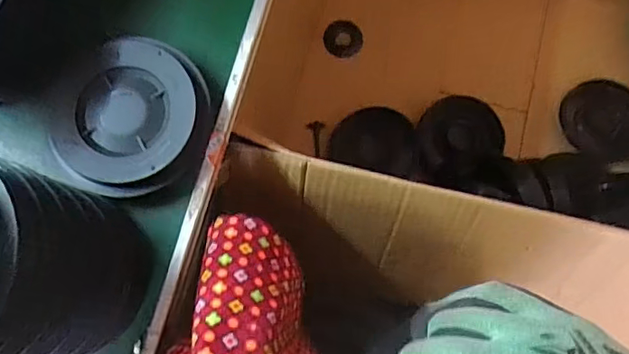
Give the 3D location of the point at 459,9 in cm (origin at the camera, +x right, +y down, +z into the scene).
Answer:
(23.9, -27.7, 86.5)

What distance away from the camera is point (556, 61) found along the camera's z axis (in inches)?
32.36

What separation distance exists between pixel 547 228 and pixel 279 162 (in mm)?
234

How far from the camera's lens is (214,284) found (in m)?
0.31

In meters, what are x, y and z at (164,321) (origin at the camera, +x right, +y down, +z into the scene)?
(-0.109, 0.105, 0.381)

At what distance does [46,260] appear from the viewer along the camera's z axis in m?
0.35

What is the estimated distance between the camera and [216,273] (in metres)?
0.32

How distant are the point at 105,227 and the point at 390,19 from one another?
630mm

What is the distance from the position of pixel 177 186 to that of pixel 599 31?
29.69 inches

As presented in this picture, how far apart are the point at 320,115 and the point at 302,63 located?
0.09 metres

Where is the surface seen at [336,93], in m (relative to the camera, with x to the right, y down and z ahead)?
(0.035, -0.133, 0.836)

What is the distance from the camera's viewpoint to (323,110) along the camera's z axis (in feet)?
2.70

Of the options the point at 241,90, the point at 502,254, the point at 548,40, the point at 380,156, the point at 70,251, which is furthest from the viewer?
the point at 548,40

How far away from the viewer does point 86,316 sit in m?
0.37

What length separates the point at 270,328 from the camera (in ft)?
0.99

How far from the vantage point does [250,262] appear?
1.082ft

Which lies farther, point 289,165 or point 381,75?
point 381,75

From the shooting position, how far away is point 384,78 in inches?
33.61

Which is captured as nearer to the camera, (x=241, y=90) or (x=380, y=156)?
(x=241, y=90)

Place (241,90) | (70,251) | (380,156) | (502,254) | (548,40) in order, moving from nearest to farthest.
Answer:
(70,251)
(241,90)
(502,254)
(380,156)
(548,40)

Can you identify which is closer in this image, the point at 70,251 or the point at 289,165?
the point at 70,251

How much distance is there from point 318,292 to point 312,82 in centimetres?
33.3

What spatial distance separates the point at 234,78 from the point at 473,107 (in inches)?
18.31
